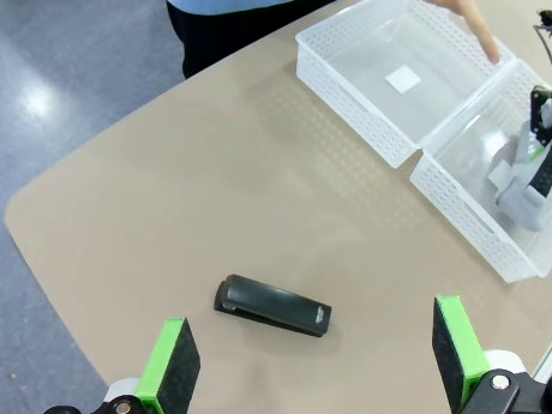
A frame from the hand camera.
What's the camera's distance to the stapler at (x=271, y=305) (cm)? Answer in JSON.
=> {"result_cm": 41.2}
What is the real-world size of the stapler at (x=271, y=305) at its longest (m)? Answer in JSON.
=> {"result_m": 0.116}
